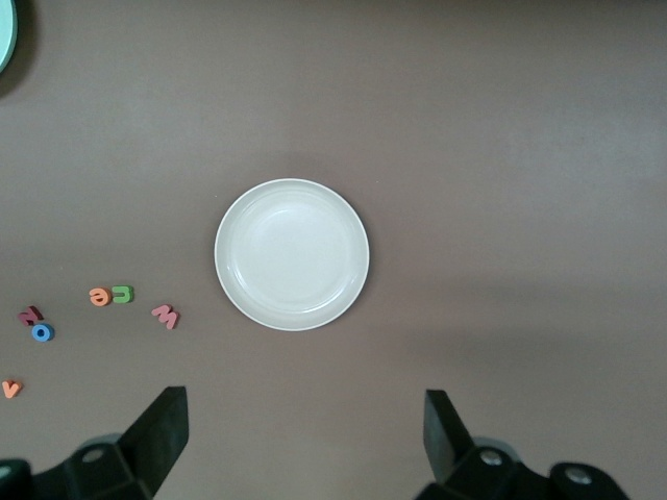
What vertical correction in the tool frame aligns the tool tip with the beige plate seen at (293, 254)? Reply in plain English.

In tool coordinates, the vertical delta from the gripper's pointing axis to the beige plate is 1.3 centimetres up.

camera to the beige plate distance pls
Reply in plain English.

The depth of the beige plate is 53.4 centimetres.

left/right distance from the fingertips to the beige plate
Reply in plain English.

Centering the tool tip on the beige plate calls for a sideways translation of 4.2 centimetres to the left.

